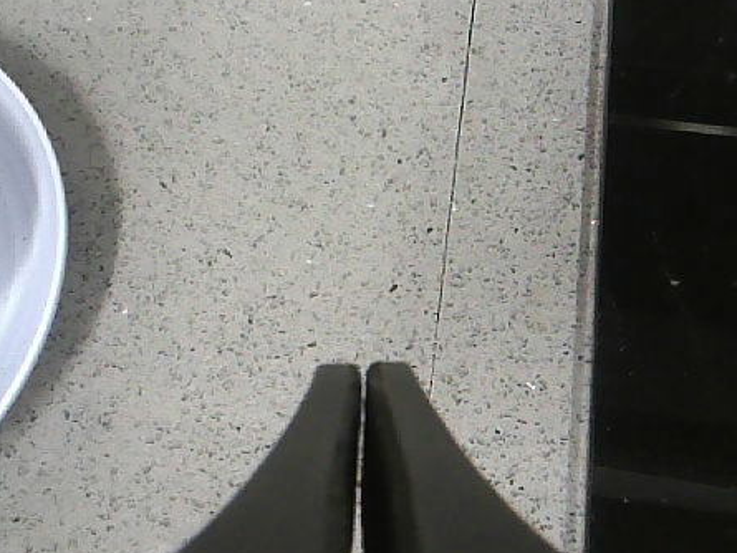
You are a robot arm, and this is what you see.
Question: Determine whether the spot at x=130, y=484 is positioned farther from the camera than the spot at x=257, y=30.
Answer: No.

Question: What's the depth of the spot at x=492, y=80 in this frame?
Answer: 355 millimetres.

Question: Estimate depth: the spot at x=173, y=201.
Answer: 344 millimetres.

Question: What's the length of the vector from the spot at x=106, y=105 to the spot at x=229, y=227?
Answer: 83 millimetres.

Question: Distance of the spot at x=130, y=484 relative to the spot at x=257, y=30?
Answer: 202 millimetres.

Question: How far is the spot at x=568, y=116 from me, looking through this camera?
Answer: 348 millimetres.

